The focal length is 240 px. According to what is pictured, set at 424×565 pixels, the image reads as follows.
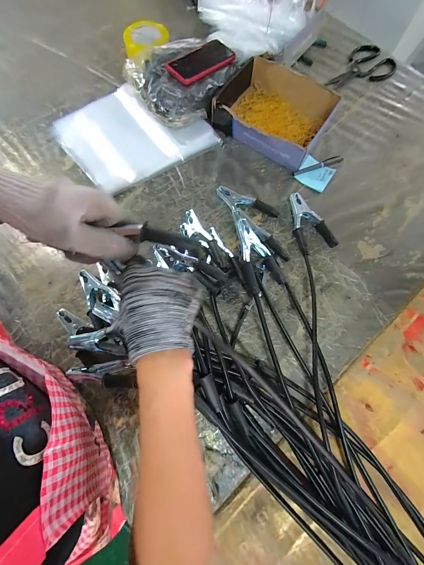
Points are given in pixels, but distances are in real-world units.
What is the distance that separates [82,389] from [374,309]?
58.8 centimetres

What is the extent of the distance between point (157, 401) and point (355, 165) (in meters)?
0.671

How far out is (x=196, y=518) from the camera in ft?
0.672

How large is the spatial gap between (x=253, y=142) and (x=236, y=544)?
77.4 centimetres

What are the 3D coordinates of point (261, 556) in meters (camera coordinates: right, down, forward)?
(0.080, 0.445, 0.393)

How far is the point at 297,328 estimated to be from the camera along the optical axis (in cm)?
48.5

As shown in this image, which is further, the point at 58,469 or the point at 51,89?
the point at 51,89

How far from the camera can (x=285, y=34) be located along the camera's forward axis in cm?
63.2

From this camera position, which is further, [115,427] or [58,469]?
[115,427]

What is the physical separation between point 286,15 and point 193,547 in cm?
102.0

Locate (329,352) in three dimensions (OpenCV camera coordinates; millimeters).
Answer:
(231, 137, 475)

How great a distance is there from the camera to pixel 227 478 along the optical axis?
415 millimetres

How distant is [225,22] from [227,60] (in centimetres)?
12.5

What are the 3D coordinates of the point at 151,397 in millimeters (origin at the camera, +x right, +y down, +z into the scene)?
(-52, 99, 210)

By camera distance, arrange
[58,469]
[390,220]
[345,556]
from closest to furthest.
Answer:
[58,469]
[345,556]
[390,220]

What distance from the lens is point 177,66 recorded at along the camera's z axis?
0.575 meters

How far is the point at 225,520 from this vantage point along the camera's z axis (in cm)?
40.1

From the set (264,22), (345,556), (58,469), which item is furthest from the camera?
(264,22)

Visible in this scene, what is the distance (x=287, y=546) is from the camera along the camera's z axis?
39.5 centimetres

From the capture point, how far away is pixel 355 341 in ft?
1.577

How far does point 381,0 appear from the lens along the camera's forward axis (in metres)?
0.942

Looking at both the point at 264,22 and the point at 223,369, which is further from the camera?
the point at 264,22

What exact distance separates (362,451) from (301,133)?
0.685 metres
